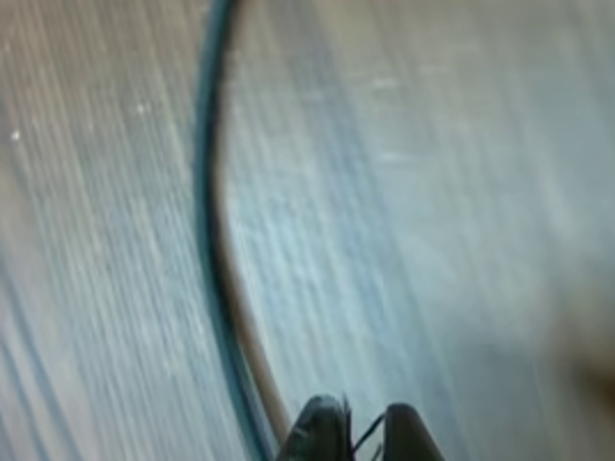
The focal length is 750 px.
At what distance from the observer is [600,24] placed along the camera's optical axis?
4.26 inches

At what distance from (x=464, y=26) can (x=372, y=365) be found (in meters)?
0.06

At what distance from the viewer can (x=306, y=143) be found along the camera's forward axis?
0.14m

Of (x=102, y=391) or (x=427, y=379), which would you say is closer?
(x=427, y=379)

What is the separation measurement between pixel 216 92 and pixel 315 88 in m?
0.02

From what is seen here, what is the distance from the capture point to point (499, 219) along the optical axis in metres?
0.12

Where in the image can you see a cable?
[207,150]

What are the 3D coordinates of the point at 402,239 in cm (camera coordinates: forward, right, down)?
(13.1, 1.7, 0.1)

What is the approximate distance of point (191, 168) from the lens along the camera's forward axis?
0.16 metres

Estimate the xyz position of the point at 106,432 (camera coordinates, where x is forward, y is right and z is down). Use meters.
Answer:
(0.177, -0.045, 0.045)

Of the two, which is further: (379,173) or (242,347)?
(242,347)

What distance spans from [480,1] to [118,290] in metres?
0.10

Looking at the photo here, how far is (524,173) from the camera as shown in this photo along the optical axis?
117mm

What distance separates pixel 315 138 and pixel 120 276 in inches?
2.35

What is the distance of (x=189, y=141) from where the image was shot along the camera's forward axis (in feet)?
0.51

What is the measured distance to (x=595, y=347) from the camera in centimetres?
11.4

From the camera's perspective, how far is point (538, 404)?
0.394 feet

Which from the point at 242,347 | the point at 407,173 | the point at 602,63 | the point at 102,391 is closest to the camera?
the point at 602,63
